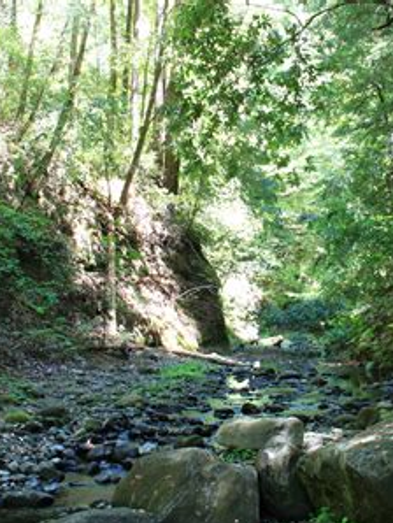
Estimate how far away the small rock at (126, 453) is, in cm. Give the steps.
Opposite edges: (111, 452), (138, 452)
Physical size ≈ 29.5 cm
Size in the image = 138 - 111 = 27 px
Focal length ≈ 650 px
Distance from the camera = focal length * physical size / size in the image = 650 * 29.5 / 27 = 710.2 cm
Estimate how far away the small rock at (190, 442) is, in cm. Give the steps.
Opposite edges: (177, 441), (203, 440)
Physical size ≈ 29.4 cm
Size in the image = sqrt((203 - 177)^2 + (441 - 440)^2) = 26 px
Distance from the camera = focal length * physical size / size in the image = 650 * 29.4 / 26 = 735.0 cm
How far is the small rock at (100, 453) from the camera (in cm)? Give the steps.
Opposite edges: (87, 452), (111, 452)
Physical size ≈ 25.9 cm
Size in the image = 111 - 87 = 24 px
Distance from the camera = focal length * physical size / size in the image = 650 * 25.9 / 24 = 701.5 cm
